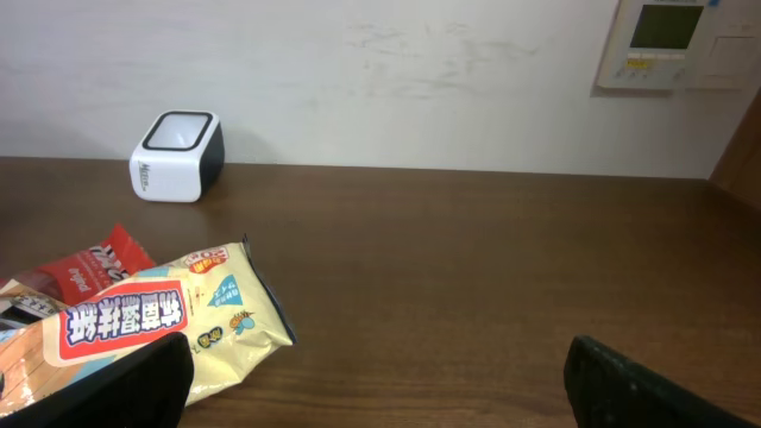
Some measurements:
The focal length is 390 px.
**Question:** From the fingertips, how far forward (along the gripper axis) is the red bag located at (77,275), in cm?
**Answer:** ~19.4 cm

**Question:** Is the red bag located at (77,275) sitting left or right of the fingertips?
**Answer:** left

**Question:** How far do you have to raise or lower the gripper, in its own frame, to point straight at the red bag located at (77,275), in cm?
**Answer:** 10.8 cm down

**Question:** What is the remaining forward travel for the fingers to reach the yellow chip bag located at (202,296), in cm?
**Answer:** ~16.5 cm

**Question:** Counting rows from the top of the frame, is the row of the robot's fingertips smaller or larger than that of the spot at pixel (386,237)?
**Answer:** larger

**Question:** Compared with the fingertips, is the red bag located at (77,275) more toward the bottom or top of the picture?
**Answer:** top

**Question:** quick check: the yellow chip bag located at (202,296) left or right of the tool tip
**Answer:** left

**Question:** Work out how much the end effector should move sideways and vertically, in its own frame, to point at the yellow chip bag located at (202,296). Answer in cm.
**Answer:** 13.3 cm left, 10.7 cm down

